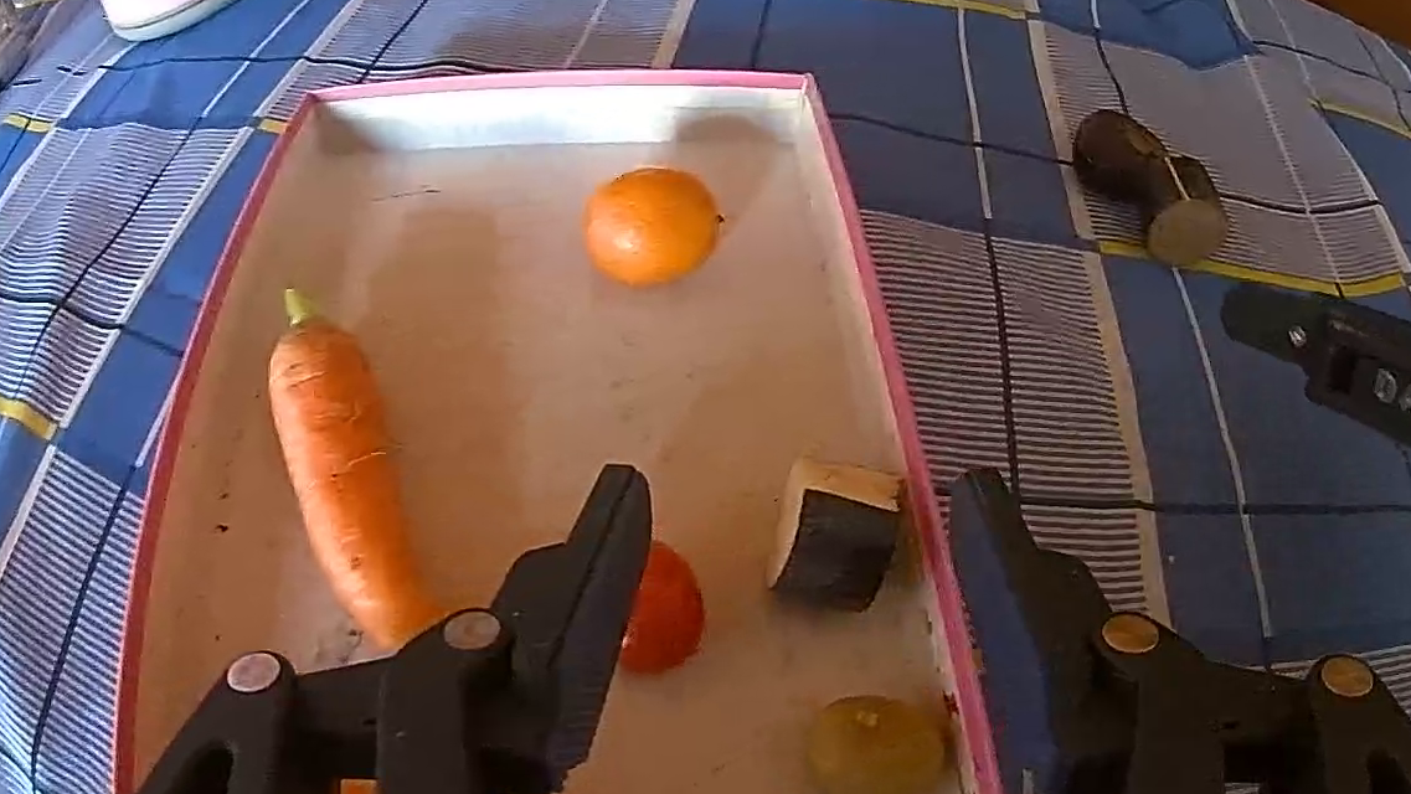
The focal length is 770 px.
In the image, the orange seen at (654, 221) is, relative to the tray seen at (427, 210), on the right.
the tray seen at (427, 210) is the destination; in depth from the camera, the red tomato seen at (668, 613) goes farther
The vertical direction in the picture that takes the carrot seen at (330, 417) to the tray seen at (427, 210) is up.
